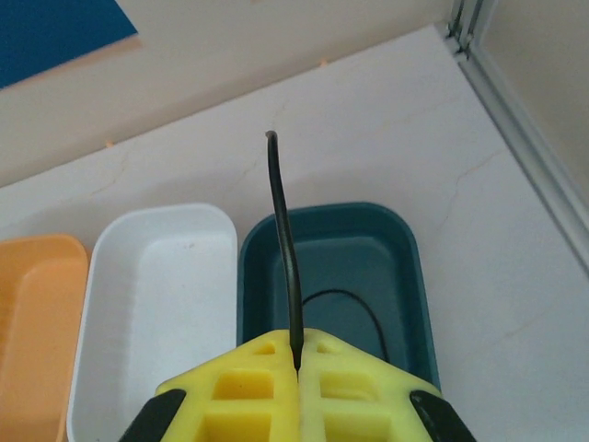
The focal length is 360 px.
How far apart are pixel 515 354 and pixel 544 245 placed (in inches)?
4.40

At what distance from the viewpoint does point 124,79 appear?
0.439 metres

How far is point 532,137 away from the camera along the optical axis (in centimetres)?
40.8

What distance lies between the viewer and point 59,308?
0.439m

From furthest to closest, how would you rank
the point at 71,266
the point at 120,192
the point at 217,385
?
1. the point at 120,192
2. the point at 71,266
3. the point at 217,385

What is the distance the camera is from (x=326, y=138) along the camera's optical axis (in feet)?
1.470

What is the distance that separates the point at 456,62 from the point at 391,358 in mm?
370

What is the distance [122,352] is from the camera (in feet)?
1.302

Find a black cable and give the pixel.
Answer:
(287, 238)

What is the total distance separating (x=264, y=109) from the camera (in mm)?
482

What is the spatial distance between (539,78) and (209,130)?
0.404m

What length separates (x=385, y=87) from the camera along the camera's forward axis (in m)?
0.456

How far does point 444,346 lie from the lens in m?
0.344

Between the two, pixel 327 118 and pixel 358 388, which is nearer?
pixel 358 388

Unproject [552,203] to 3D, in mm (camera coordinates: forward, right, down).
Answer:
(375, 272, -18)

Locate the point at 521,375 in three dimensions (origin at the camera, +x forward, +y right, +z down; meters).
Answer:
(0.324, 0.207, 0.139)

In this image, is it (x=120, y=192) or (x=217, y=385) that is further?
(x=120, y=192)

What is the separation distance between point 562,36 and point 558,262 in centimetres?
22.6
